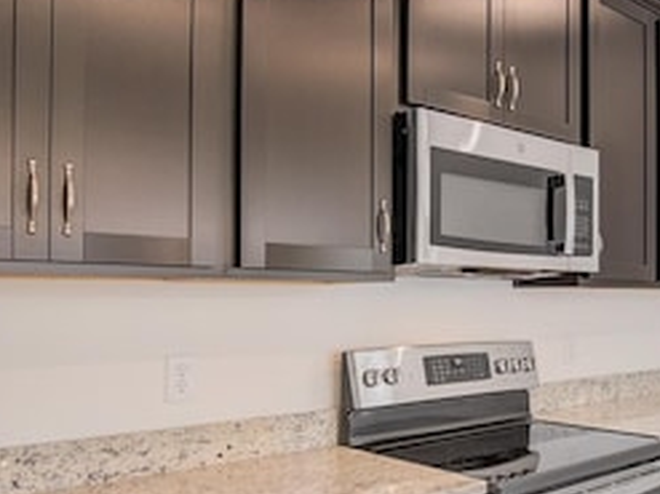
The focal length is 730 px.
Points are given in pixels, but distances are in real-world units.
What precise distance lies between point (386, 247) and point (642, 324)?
1.73m

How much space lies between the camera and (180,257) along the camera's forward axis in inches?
66.2

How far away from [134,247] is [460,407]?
1.16m

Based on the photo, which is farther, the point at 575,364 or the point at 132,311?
the point at 575,364

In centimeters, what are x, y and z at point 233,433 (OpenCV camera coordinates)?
(-23, 50, 201)

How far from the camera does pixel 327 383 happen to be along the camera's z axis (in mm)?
2202

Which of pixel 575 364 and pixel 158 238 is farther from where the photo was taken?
pixel 575 364

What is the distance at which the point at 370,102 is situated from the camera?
196 cm

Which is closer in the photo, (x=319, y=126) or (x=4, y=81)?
(x=4, y=81)

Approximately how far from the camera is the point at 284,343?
2145 mm

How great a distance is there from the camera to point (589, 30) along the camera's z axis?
2.49 metres

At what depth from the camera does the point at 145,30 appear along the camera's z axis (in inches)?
66.1

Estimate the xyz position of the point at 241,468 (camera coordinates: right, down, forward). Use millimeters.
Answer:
(-206, 568, 1941)

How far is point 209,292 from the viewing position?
6.76ft

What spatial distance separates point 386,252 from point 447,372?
0.55 m

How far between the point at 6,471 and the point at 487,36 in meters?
1.66

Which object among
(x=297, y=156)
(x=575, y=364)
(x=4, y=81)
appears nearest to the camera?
(x=4, y=81)

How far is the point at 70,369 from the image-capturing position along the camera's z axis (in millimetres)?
1856

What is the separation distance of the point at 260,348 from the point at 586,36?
5.00 feet

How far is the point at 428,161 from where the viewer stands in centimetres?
199

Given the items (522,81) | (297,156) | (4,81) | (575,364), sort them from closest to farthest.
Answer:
(4,81)
(297,156)
(522,81)
(575,364)

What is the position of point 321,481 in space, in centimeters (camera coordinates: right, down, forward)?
(-1, 55, 174)

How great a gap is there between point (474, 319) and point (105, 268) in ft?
4.35
